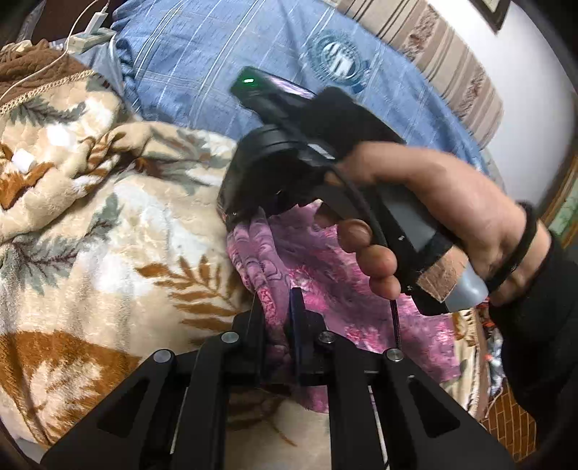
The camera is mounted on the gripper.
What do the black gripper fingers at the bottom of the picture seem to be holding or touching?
A purple floral cloth
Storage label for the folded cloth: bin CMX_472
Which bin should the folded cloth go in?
CMX_472
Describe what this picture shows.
A person's hand holds a black handheld device over a purple floral cloth on a seat with a leaf-print blanket and a blue patterned backing, with black gripper fingers in the foreground.
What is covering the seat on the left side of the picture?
A beige leaf-print blanket
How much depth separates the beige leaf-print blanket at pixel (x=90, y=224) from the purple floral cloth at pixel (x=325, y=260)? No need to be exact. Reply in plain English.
It's 89 millimetres deeper.
